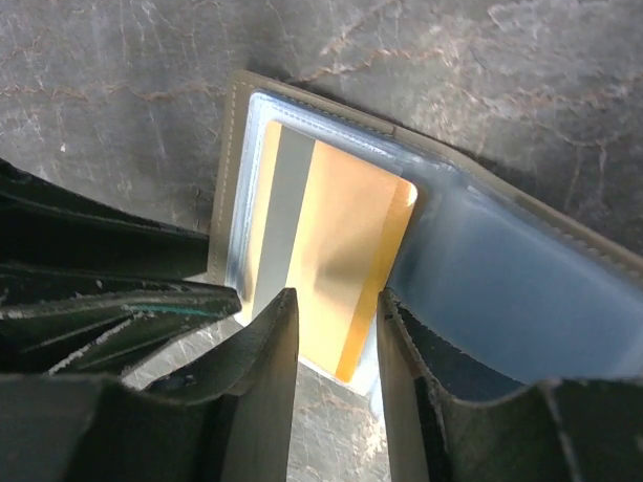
further back: the spot at <331, 30> or the spot at <626, 238>: The spot at <331, 30>
the spot at <192, 274> depth: 0.191 m
further back: the spot at <50, 134> or the spot at <340, 289>: The spot at <50, 134>
distant one of the spot at <624, 108>, the spot at <342, 193>: The spot at <342, 193>
the spot at <340, 289> → the spot at <342, 193> length: 0.034 m
the spot at <50, 134> ↔ the spot at <331, 30> distance: 0.183 m
